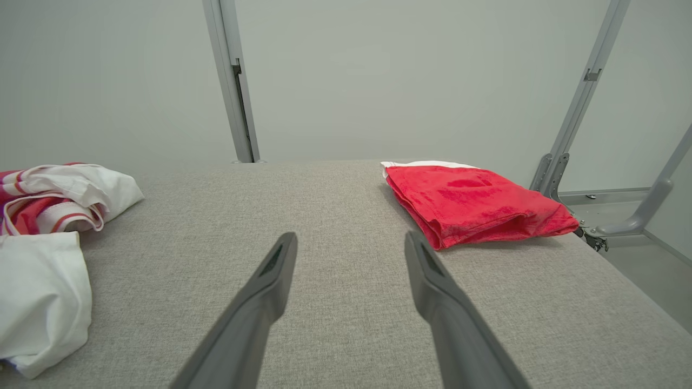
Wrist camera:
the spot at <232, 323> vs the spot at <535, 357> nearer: The spot at <232, 323>.
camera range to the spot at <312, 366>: 17 cm.
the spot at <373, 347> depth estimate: 18 cm.
